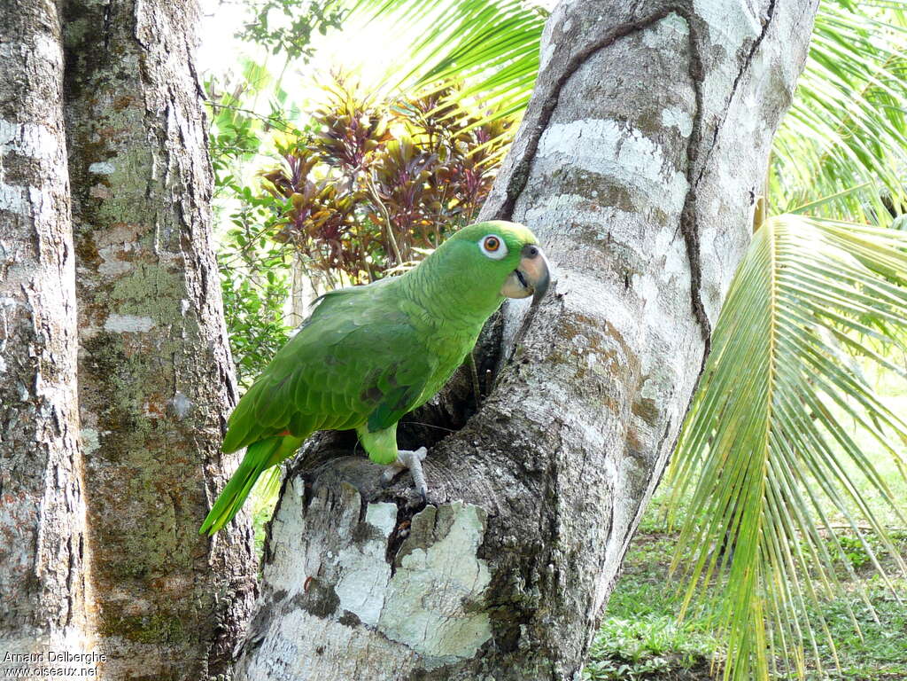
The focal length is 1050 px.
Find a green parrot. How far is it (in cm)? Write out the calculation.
Position in the image: (379, 354)
Edge pixels: (199, 531), (531, 234)
Apparent span = sqrt((531 - 199)**2 + (531 - 234)**2) = 445 px
Actual span ~ 35.5 cm
Distance = focal length * actual span / apparent span = 1050 * 35.5 / 445 = 83.8 cm
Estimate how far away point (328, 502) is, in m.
0.69
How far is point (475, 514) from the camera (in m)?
0.66
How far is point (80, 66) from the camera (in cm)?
83.0
